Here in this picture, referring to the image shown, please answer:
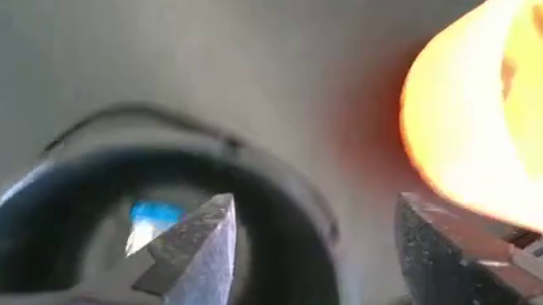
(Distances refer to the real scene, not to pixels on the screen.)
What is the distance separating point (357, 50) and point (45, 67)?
0.766ft

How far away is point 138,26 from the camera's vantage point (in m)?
0.303

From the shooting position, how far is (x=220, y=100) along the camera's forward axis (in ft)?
1.026

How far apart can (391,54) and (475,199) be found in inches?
5.25

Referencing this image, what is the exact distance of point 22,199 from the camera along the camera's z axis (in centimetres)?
17.4

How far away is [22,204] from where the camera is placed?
18.0 cm

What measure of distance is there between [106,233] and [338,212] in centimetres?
17.1

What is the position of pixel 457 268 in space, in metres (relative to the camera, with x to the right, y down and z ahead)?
(0.035, 0.022, 0.077)

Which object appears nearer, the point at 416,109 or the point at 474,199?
the point at 474,199

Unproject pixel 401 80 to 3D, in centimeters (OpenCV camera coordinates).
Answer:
(10.7, -6.0, 33.9)

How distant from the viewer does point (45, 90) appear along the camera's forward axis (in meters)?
0.292

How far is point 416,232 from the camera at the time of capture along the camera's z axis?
9.3cm

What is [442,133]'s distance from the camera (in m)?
0.272

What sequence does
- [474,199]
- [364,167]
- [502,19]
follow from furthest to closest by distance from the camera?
[364,167]
[474,199]
[502,19]

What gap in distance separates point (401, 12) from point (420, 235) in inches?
11.50

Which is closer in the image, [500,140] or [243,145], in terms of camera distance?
[500,140]

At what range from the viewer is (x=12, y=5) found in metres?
0.289

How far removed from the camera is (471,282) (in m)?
0.073

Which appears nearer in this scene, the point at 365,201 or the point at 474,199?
the point at 474,199

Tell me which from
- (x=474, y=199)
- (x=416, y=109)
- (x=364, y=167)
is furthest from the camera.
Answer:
(x=364, y=167)

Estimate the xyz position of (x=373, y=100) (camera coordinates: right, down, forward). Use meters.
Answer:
(0.082, -0.042, 0.334)

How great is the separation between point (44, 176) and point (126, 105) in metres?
0.142

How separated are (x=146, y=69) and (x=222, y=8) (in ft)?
0.242
